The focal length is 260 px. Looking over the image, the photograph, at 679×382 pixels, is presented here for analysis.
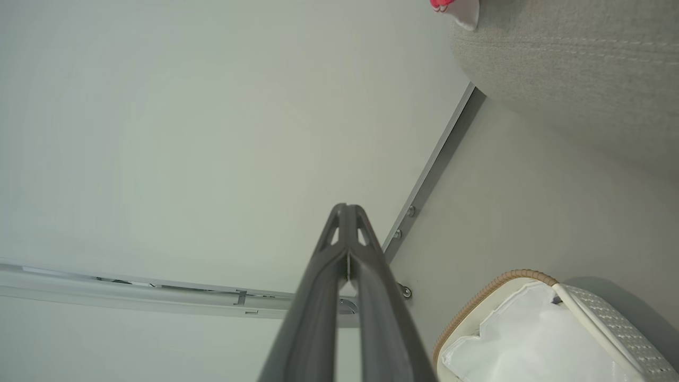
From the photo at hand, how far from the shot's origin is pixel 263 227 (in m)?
0.770

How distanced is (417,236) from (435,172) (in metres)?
0.213

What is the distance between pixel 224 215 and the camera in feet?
2.389

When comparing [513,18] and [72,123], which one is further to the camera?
[72,123]

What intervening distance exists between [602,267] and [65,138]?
1046mm

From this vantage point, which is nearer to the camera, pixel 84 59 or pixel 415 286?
pixel 84 59

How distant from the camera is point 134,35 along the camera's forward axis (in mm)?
480

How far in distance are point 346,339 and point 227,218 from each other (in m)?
0.520

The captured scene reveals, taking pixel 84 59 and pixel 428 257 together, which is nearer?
pixel 84 59

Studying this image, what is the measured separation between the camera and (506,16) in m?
0.218

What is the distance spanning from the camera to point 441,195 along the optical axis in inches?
30.13

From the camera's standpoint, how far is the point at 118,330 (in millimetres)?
624

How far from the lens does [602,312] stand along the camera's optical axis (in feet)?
0.942

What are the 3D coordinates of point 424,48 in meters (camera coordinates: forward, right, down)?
(0.570, 0.189, -0.315)

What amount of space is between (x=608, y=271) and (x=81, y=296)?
45.32 inches

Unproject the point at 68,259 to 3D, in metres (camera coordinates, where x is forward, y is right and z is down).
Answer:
(0.714, -0.782, 0.199)

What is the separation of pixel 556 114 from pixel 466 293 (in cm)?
49.3

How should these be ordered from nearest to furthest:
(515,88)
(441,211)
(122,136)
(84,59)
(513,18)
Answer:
(513,18)
(515,88)
(84,59)
(122,136)
(441,211)

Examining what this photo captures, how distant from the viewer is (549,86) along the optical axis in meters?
0.210

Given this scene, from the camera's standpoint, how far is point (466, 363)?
1.452 feet

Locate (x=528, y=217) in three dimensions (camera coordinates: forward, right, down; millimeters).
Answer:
(503, 371, 52)

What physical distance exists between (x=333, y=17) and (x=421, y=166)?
431 mm

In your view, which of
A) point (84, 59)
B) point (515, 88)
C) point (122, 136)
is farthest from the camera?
point (122, 136)
